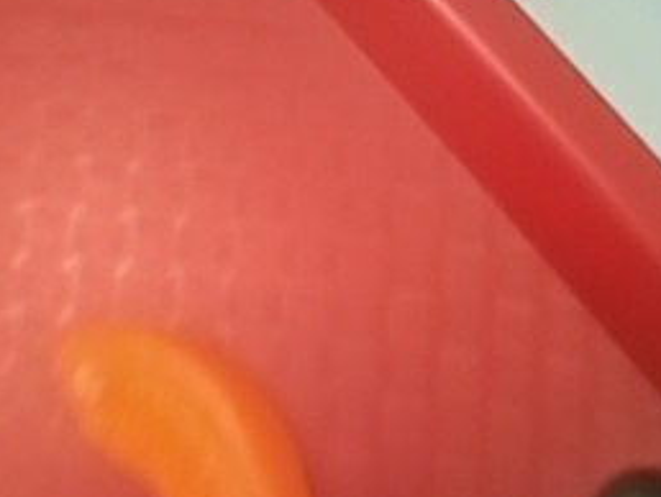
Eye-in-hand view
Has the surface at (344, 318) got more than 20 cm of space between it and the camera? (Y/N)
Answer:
N.
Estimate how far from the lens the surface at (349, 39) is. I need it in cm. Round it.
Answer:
Approximately 14 cm.
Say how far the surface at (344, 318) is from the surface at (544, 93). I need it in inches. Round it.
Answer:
Approximately 2 in.
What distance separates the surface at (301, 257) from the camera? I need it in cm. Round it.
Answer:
Approximately 13 cm.
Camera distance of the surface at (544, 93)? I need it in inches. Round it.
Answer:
Approximately 5 in.
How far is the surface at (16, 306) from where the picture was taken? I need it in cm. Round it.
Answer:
Approximately 13 cm.
